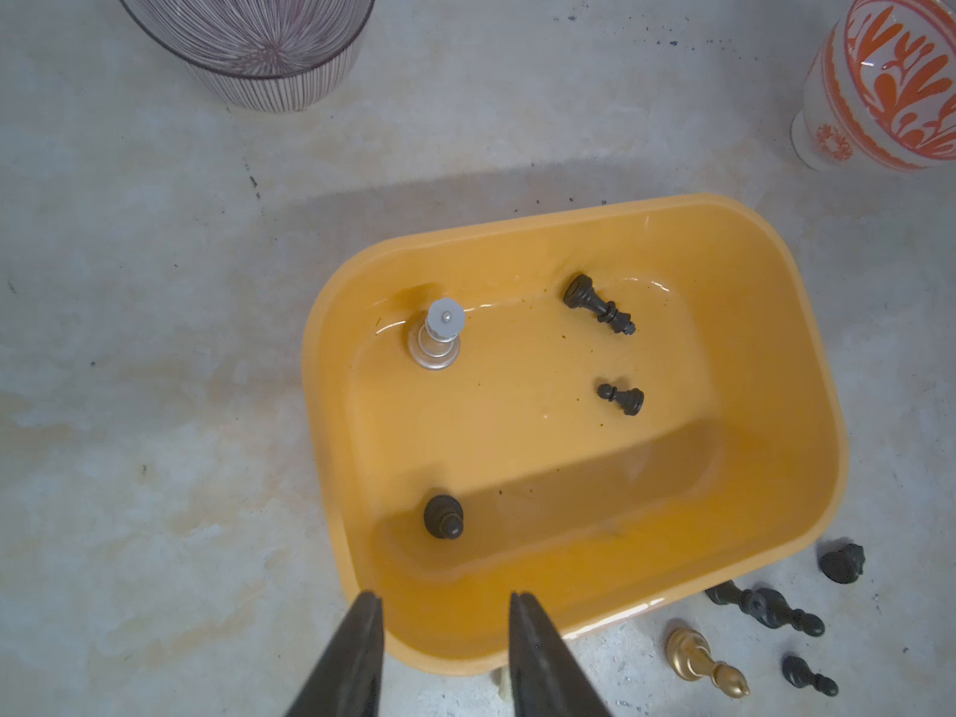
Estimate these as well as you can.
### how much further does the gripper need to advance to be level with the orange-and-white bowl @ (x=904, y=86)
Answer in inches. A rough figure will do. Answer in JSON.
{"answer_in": 11}

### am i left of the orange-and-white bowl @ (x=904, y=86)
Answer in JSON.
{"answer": true}

